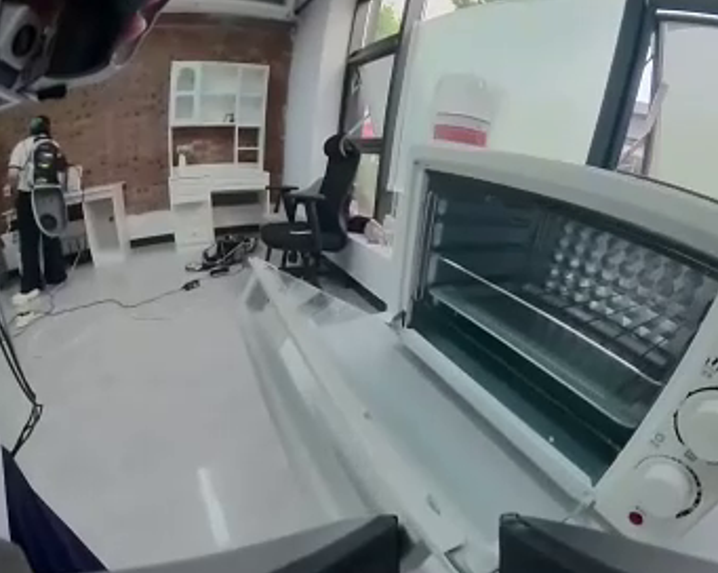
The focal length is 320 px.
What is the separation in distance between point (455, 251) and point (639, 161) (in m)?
1.377

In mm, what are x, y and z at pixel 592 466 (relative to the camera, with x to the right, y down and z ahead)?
(214, 163, 211)

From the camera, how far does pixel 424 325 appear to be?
448 mm

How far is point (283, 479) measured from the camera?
3.338 feet

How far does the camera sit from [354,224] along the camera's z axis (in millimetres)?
2800

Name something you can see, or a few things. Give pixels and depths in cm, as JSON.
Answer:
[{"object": "round white knobs", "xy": [716, 422], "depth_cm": 9.5}]

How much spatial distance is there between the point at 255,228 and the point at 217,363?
9.288 feet

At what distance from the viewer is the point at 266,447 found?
3.782 ft

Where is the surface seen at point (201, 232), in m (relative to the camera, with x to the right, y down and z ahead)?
(-1.669, -0.598, 3.457)

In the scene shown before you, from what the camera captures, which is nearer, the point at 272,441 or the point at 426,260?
the point at 426,260

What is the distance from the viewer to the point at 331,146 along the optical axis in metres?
2.344

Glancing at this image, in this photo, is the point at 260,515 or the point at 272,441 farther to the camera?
the point at 272,441

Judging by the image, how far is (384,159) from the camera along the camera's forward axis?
2.604m

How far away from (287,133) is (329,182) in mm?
1854

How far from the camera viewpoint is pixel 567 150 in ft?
4.094

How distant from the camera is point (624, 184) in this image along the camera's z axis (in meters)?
0.161

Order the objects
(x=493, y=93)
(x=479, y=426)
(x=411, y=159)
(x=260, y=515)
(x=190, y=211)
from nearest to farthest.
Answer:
1. (x=479, y=426)
2. (x=411, y=159)
3. (x=260, y=515)
4. (x=493, y=93)
5. (x=190, y=211)

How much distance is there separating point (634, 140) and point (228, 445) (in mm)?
2053
